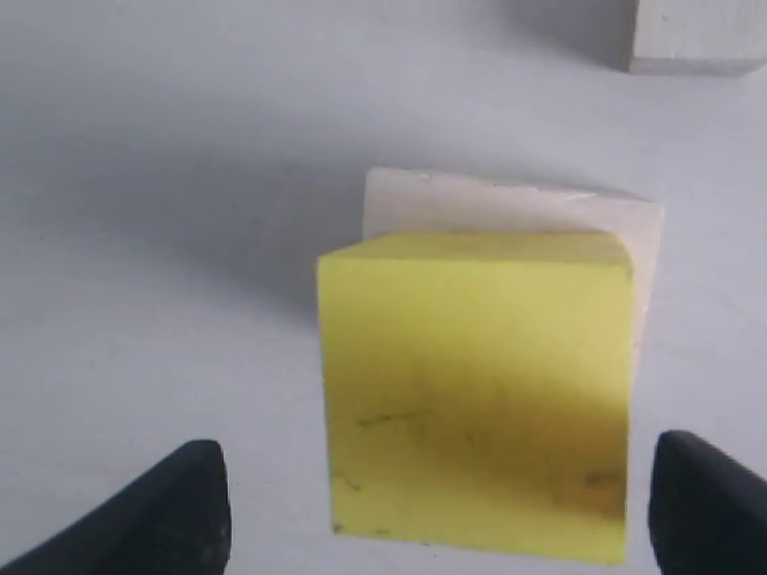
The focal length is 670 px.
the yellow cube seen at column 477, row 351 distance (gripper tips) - 26 millimetres
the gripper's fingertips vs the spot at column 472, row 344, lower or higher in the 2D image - lower
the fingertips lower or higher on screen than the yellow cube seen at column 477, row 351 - lower
